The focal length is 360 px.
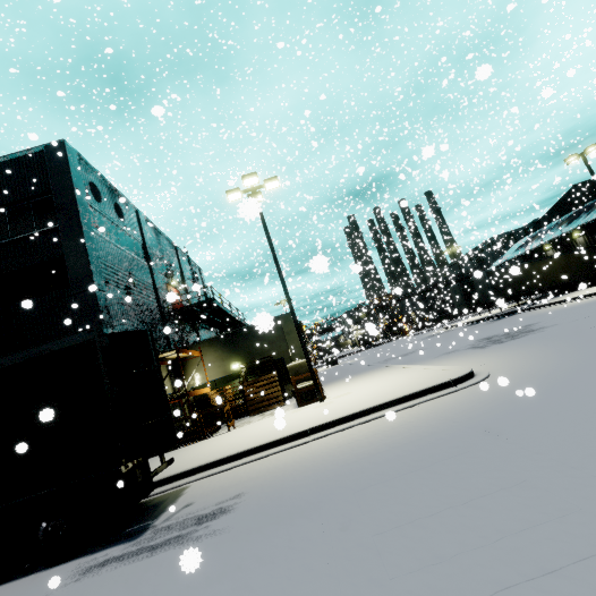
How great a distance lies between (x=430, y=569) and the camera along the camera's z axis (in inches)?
131

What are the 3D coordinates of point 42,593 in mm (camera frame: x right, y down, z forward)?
(-3896, 4478, 5696)

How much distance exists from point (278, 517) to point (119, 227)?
65.6 ft

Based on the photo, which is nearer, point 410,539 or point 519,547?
point 519,547

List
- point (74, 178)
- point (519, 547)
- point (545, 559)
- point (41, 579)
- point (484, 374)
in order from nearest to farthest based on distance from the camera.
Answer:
point (545, 559)
point (519, 547)
point (41, 579)
point (484, 374)
point (74, 178)

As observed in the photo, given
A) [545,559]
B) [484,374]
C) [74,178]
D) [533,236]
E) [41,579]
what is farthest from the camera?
[533,236]

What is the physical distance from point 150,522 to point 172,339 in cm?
1726

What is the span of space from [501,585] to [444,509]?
4.46 ft

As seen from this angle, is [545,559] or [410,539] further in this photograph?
[410,539]

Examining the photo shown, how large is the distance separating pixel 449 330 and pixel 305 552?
43.4 metres

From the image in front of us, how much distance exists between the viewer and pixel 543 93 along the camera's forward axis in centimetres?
657

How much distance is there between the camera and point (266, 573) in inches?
163

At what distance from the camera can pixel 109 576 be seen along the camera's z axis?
215 inches

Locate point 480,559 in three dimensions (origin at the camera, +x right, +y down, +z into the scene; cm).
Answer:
(157, 224, 324)

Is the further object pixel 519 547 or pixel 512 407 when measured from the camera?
pixel 512 407

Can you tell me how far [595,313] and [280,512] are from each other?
17.5 m

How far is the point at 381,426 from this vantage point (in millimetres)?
8939

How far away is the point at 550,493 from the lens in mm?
3868

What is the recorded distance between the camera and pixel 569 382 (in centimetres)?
748

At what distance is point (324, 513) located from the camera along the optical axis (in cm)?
514

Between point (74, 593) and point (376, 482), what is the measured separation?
4583 mm

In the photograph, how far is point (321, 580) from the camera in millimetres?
3695

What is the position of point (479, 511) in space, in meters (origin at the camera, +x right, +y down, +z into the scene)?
(1.92, 2.25, 3.97)
